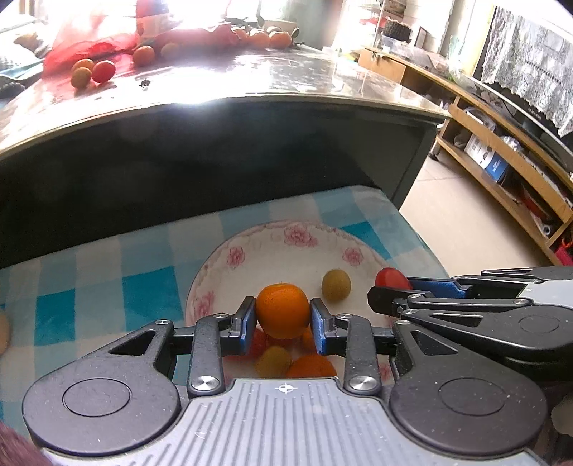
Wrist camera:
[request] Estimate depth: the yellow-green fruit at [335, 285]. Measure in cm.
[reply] 22.6 cm.
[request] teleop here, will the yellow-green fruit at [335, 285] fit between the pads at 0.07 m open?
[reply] Yes
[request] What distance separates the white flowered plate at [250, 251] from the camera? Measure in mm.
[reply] The white flowered plate at [250, 251] sits about 246 mm away.
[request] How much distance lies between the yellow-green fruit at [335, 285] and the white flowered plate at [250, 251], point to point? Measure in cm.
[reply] Straight line: 8.3 cm.
